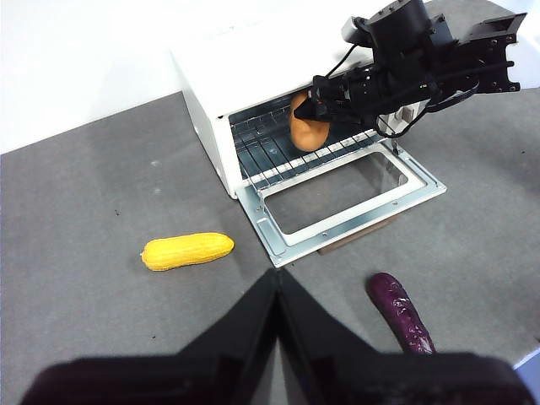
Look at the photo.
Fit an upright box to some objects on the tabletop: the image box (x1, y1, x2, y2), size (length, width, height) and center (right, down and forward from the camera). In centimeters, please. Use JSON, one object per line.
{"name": "yellow corn", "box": [141, 232, 235, 271], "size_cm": [13.1, 3.8, 4.3], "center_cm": [-12.0, 7.7, 58.1]}

